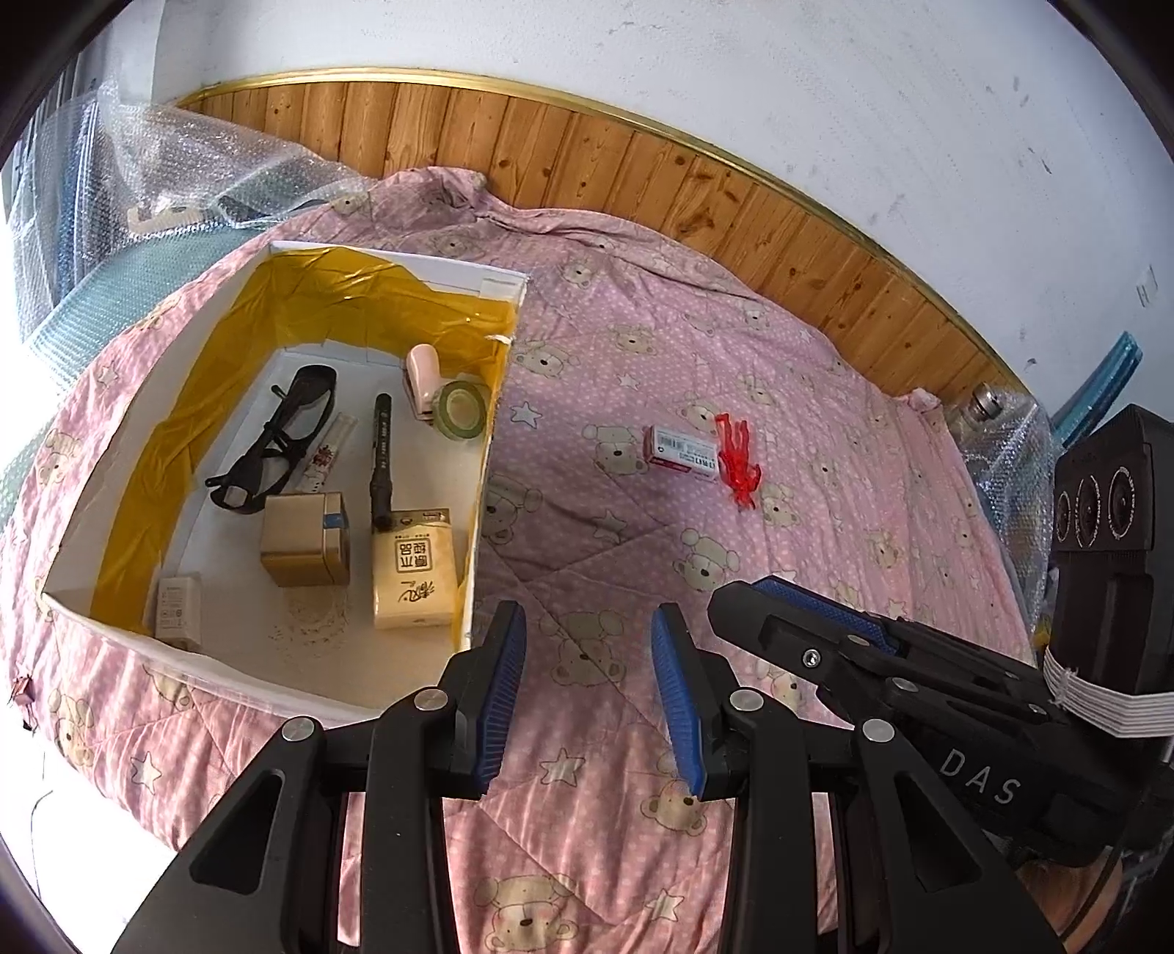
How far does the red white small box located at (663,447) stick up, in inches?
approx. 0.6 in
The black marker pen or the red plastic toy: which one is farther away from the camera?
the red plastic toy
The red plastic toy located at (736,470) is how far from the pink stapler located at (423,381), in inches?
approx. 11.7 in
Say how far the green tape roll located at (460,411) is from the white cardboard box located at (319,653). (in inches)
approx. 8.2 in
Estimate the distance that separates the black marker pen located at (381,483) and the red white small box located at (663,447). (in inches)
approx. 9.6 in
